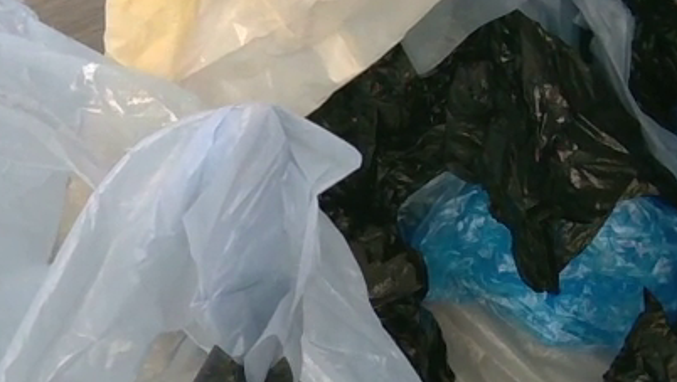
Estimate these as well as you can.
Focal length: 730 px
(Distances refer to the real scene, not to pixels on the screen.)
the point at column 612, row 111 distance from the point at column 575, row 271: 0.068 metres
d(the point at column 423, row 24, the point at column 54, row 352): 0.153 metres
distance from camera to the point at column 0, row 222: 0.179 metres
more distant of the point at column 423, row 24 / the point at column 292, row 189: the point at column 423, row 24
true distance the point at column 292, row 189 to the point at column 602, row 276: 0.177 metres
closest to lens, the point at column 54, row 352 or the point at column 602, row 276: the point at column 54, row 352
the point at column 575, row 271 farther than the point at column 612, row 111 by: 0.039 metres
